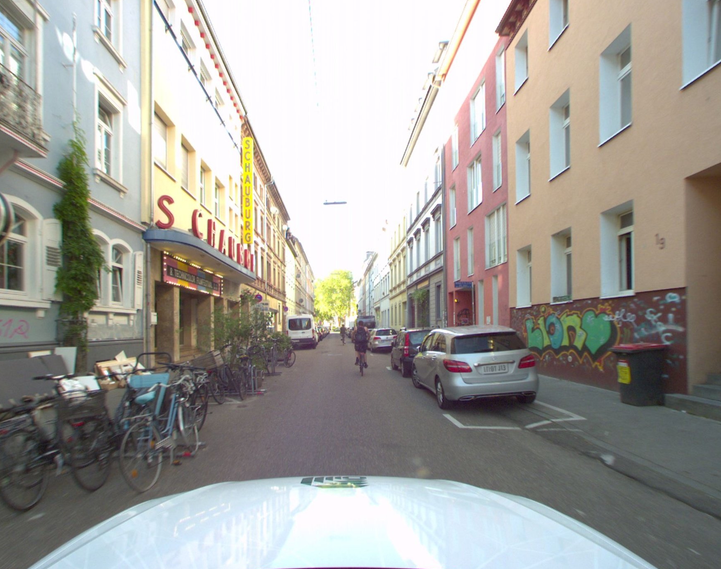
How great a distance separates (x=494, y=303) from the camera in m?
15.6

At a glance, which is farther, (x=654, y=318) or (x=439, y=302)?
(x=439, y=302)

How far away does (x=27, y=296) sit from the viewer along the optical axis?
742 cm

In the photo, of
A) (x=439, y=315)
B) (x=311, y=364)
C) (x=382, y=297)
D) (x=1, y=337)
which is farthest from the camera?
(x=382, y=297)

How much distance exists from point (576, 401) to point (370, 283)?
62200 millimetres

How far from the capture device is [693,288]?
7.12 metres

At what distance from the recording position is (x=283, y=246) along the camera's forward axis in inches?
1793

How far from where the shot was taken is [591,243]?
9567 millimetres

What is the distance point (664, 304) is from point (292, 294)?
4918 centimetres

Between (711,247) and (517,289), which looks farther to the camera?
(517,289)

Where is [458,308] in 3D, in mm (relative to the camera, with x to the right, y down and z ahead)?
(4762, 1252, 20364)

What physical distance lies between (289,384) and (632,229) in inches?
330

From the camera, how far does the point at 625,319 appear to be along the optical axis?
27.4 ft

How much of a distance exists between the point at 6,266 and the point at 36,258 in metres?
0.50

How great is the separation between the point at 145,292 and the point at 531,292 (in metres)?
11.5

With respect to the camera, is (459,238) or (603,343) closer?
(603,343)

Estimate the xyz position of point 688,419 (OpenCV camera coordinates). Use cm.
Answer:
(478, 198, 613)

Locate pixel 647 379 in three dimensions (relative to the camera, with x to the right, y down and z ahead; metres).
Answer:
(4.85, 1.62, 7.14)

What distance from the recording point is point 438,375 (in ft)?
25.6

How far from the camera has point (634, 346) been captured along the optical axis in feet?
23.7

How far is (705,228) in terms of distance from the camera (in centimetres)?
724

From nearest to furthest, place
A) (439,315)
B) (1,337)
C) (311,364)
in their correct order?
1. (1,337)
2. (311,364)
3. (439,315)

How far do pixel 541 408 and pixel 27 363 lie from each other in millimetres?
9015
